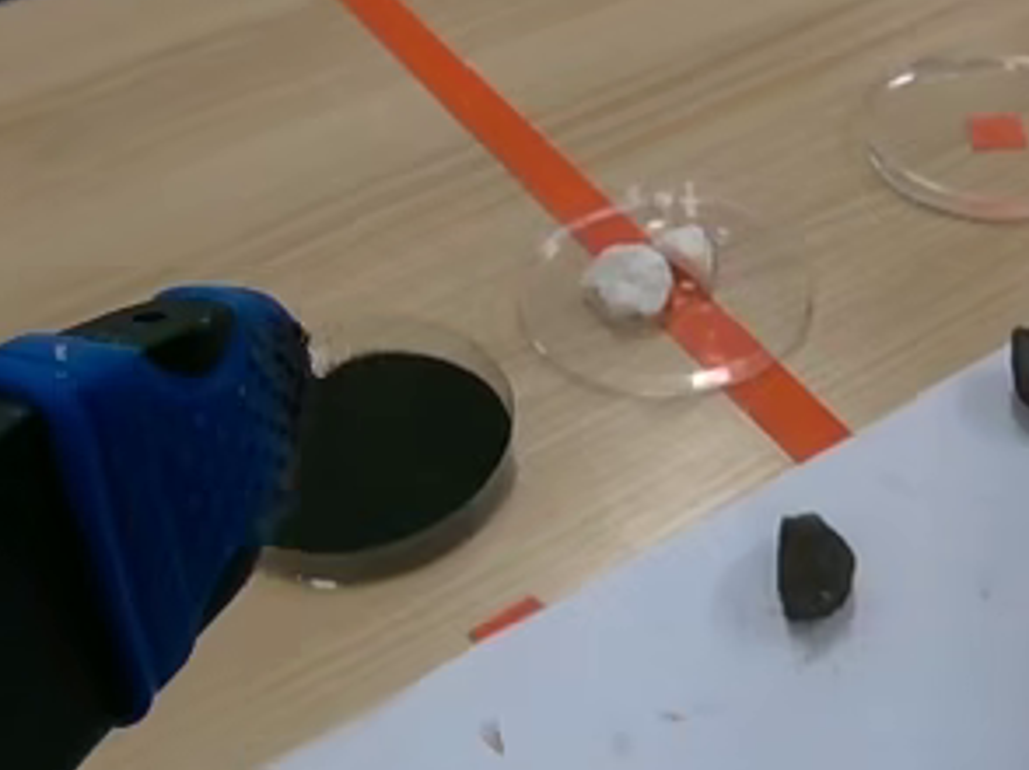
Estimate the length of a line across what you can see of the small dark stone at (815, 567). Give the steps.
Physical size ≈ 2.6 cm
Endpoints: (815, 516), (815, 621)
Apparent size = 621 - 516 = 105 px
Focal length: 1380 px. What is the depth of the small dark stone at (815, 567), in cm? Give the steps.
Distance = focal length * physical size / apparent size = 1380 * 2.6 / 105 = 34.2 cm
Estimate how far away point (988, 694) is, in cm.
33.4
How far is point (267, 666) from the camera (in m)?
0.339
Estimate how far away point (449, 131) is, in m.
0.497
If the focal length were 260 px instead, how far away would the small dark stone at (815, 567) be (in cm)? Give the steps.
Distance = focal length * physical size / apparent size = 260 * 2.6 / 105 = 6.4 cm
